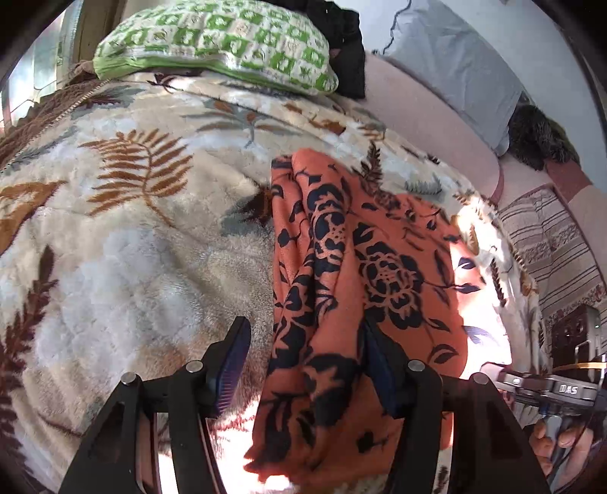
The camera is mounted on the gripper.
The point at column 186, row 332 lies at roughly 11.7 centimeters from the camera.
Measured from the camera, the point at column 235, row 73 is 31.6 centimeters away.
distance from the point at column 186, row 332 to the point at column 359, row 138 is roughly 42.4 centimeters
